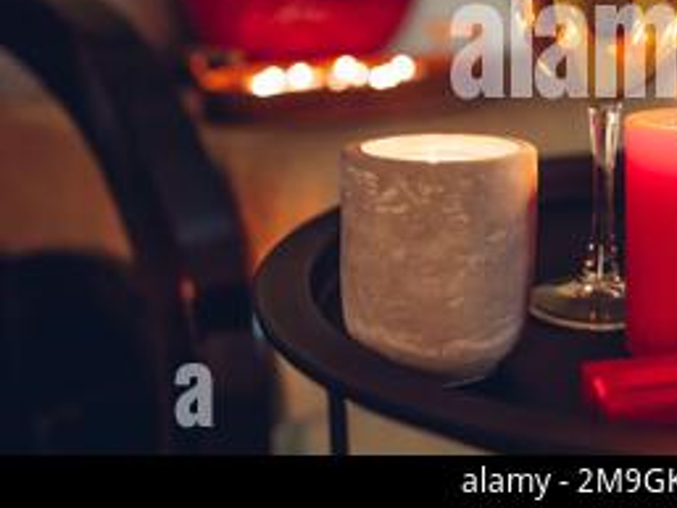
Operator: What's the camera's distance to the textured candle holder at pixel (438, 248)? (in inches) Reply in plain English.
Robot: Roughly 34.6 inches from the viewpoint.
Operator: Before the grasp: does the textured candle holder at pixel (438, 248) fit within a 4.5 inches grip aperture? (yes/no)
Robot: yes
